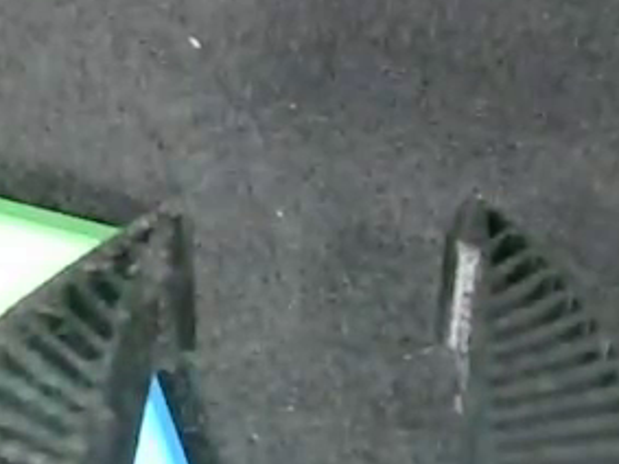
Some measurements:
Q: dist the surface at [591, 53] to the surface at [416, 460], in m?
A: The vector from the surface at [591, 53] to the surface at [416, 460] has a length of 0.068 m.
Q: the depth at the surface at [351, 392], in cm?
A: The distance between the lens and the surface at [351, 392] is 15.5 cm.
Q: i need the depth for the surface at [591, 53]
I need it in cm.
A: From the lens, the surface at [591, 53] is about 13.9 cm away.
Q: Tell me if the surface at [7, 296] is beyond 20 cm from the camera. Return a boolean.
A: false
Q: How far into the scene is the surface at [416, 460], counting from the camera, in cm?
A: The camera sees the surface at [416, 460] at a depth of 15.8 cm.
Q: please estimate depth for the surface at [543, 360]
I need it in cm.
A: The distance from the camera to the surface at [543, 360] is 10.1 cm.
